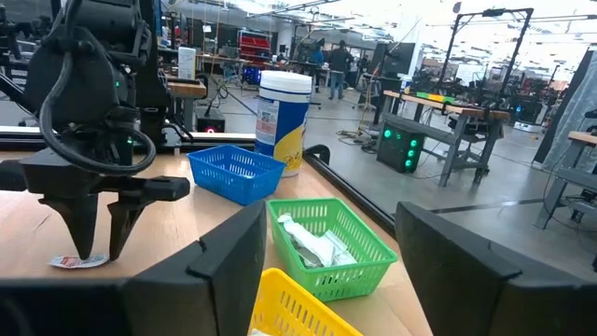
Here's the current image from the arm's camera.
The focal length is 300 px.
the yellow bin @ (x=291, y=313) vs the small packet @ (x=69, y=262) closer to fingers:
the yellow bin
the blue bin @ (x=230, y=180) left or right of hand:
left
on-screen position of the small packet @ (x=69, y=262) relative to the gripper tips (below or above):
below
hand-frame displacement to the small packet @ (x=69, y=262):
left 274 mm, then down 165 mm, then forward 187 mm
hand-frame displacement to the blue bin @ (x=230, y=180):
left 129 mm, then down 146 mm, then forward 385 mm
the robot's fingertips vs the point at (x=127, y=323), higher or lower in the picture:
higher
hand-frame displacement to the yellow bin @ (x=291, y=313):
left 18 mm, then down 159 mm, then forward 111 mm
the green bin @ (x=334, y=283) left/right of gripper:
right
